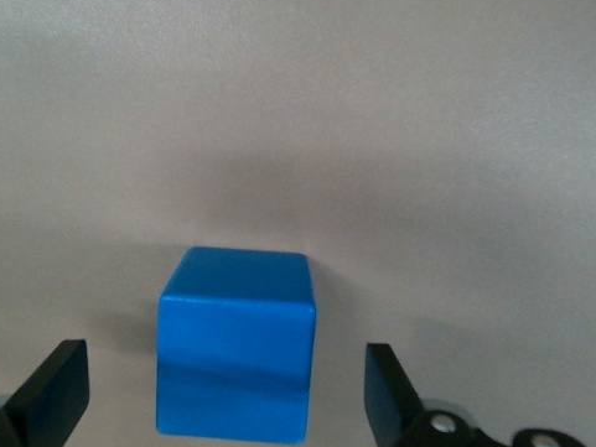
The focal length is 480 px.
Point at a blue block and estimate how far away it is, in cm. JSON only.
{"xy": [237, 308], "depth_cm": 14.3}
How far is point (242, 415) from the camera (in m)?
0.149
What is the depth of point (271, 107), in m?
0.181
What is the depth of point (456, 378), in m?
0.200
